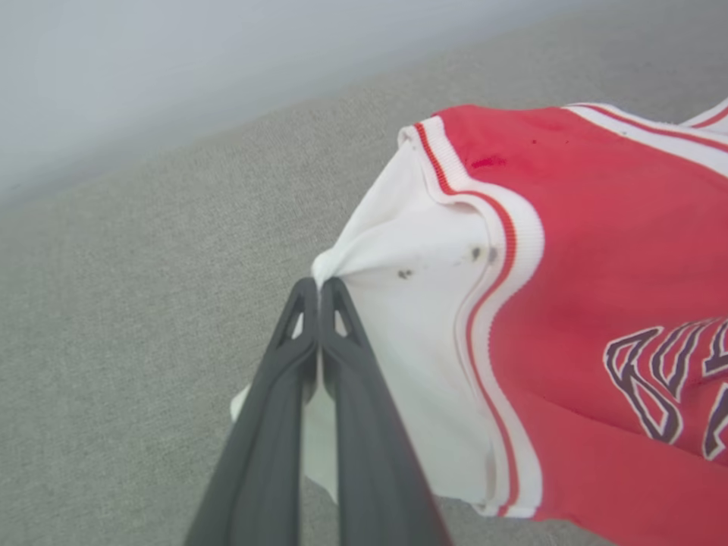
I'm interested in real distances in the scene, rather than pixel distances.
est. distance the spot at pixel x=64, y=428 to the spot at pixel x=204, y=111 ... 362mm
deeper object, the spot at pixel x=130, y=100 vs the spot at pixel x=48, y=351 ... The spot at pixel x=130, y=100
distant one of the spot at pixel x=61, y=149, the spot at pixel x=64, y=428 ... The spot at pixel x=61, y=149
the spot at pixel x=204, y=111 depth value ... 425mm
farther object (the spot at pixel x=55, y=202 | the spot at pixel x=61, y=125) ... The spot at pixel x=61, y=125
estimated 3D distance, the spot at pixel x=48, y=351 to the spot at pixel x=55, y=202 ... 135mm
